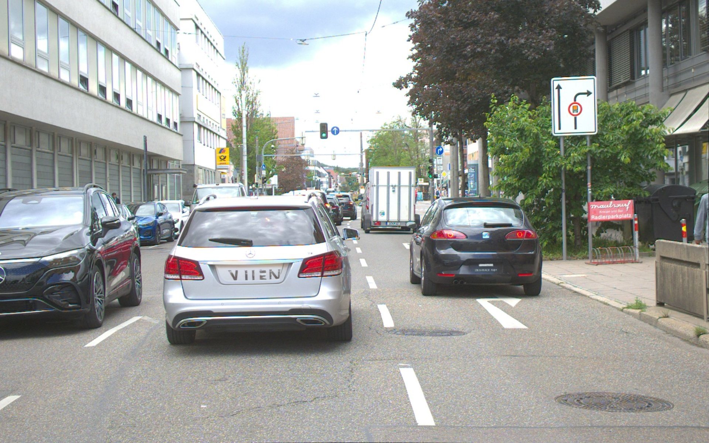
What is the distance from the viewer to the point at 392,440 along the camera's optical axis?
7.89m

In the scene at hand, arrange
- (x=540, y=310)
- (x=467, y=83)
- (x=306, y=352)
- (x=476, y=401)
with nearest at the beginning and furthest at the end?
(x=476, y=401) < (x=306, y=352) < (x=540, y=310) < (x=467, y=83)

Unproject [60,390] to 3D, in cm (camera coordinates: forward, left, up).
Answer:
(1019, 235, -139)

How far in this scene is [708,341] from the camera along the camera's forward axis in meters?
12.5

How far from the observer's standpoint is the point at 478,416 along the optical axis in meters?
8.79

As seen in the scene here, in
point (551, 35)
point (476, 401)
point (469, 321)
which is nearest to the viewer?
point (476, 401)

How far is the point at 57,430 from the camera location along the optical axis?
8.43 m

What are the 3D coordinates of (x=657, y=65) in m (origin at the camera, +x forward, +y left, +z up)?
(39.90, -9.65, 4.76)

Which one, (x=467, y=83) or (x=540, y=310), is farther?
(x=467, y=83)

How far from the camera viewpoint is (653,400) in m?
9.48

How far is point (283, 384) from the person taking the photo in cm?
1009

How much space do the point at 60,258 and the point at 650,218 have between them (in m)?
13.4

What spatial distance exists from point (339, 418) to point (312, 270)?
9.30ft

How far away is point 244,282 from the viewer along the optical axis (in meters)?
11.6

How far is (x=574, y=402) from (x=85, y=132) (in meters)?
40.0

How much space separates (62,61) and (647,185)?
22991mm

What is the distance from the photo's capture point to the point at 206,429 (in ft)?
27.1

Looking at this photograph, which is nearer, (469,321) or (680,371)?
(680,371)

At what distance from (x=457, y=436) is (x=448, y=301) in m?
9.69

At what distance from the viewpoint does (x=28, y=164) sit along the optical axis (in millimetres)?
41138

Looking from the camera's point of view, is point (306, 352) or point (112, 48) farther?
point (112, 48)

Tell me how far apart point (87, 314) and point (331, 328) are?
4.16 metres

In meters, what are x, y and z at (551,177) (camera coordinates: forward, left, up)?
(26.28, -4.15, 0.82)
